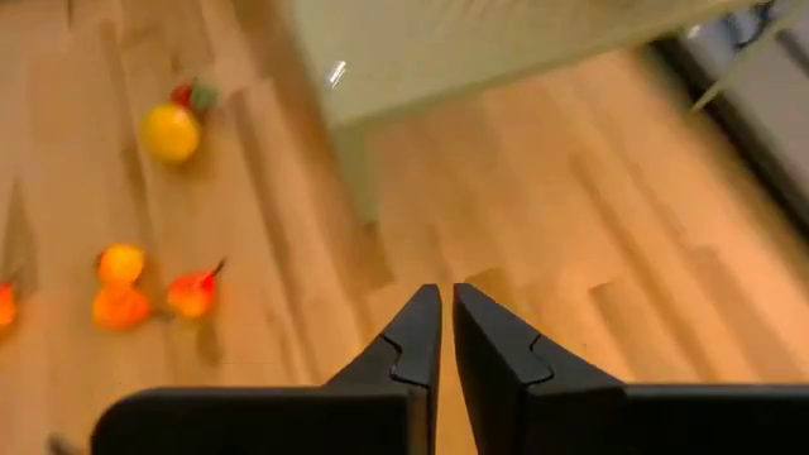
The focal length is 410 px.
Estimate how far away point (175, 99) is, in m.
0.354
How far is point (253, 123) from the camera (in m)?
0.376
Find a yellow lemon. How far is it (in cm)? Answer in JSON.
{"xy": [170, 125], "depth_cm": 33.5}
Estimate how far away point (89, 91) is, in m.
0.389
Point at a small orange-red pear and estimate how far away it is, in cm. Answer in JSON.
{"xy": [192, 290], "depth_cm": 29.9}
